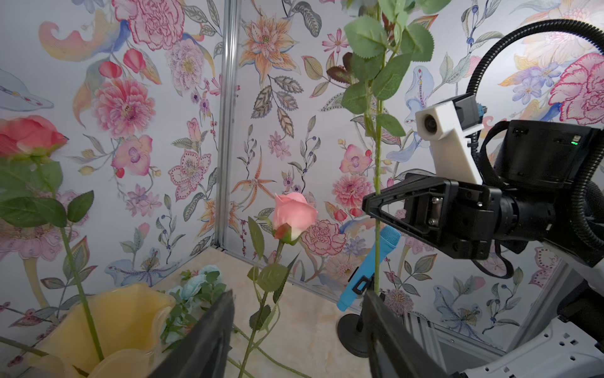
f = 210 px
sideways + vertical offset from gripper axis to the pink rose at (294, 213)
Left 5mm; down 53mm.
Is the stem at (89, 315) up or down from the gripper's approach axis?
Down.
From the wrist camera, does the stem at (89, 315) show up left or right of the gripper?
Left.
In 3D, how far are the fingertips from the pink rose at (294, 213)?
156mm.
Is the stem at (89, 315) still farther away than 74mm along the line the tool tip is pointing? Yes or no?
Yes.
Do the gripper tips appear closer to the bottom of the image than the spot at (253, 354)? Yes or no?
No.
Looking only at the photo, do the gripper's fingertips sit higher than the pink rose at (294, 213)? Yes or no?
No.
